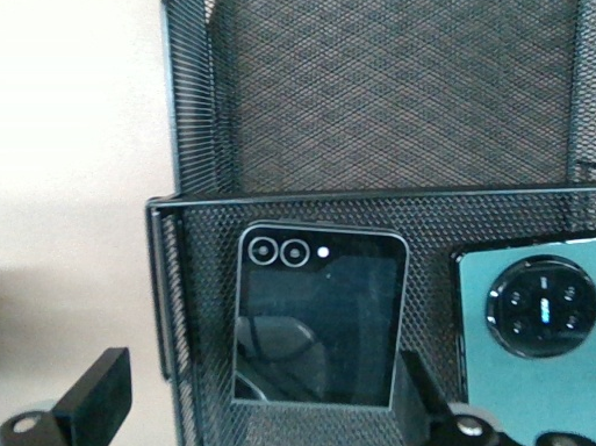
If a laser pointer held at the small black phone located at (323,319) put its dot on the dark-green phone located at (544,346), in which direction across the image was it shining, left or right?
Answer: right
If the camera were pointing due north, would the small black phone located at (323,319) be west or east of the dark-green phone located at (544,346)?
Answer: west
